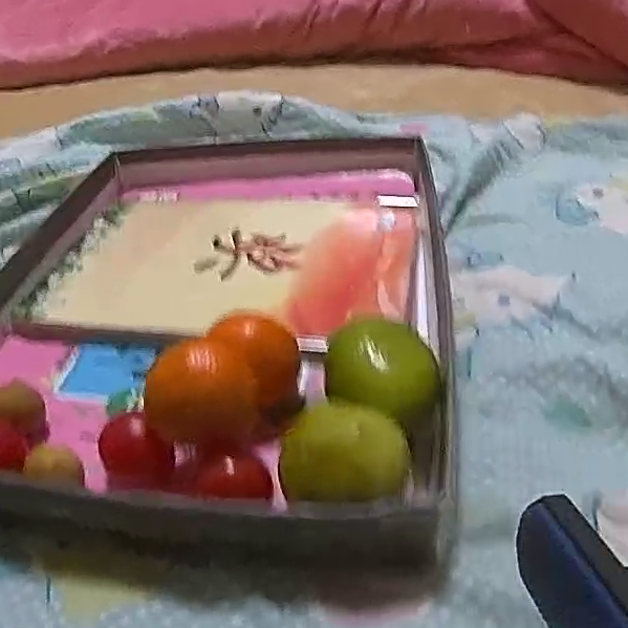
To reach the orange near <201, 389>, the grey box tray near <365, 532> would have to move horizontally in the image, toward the left.
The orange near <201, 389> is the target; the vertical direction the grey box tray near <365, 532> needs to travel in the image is up.
